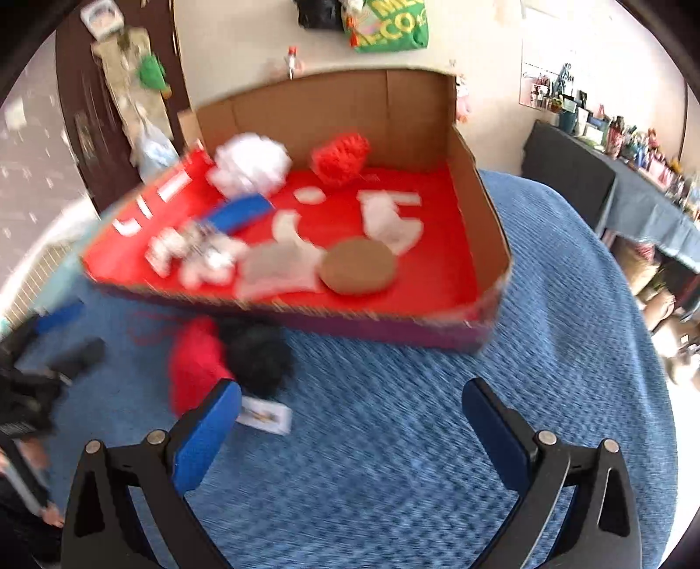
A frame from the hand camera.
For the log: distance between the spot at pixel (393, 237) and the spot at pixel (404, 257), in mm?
27mm

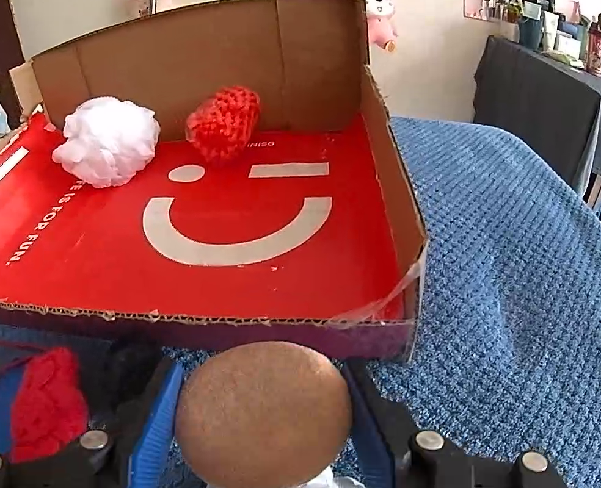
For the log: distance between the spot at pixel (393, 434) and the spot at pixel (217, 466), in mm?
46mm

